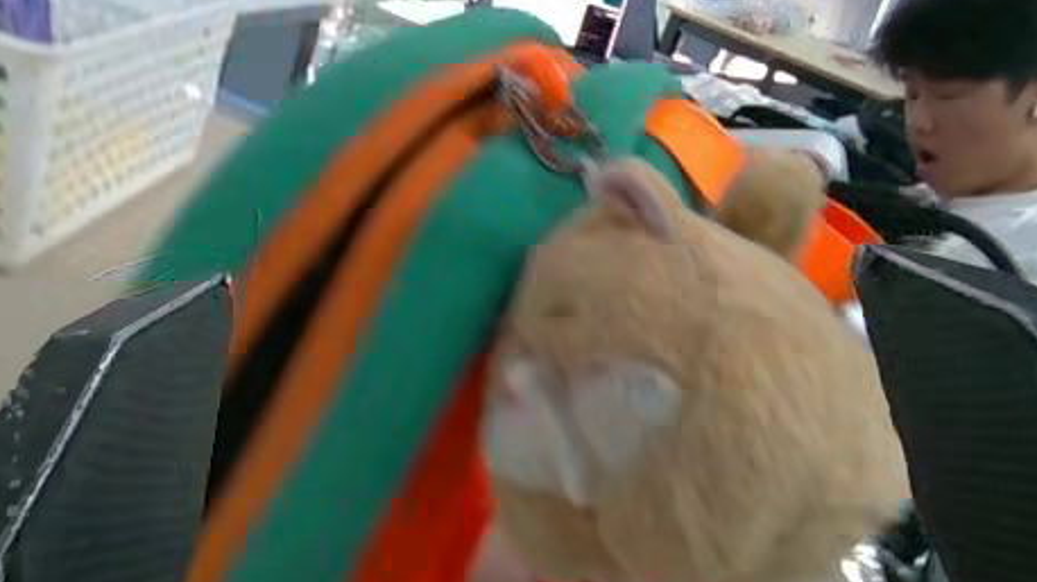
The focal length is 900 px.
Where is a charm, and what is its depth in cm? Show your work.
Location: (691, 383)
Opposite edges: (507, 312), (854, 547)
Apparent size = √((854 − 507)² + (547 − 312)²) = 419 px
Real size ≈ 7.7 cm
Depth = focal length × real size / apparent size = 900 × 7.7 / 419 = 16.5 cm
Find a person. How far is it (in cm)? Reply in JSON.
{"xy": [1008, 130], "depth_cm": 89.9}
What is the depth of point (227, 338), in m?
0.100
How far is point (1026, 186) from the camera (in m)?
0.916
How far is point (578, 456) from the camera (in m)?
0.164
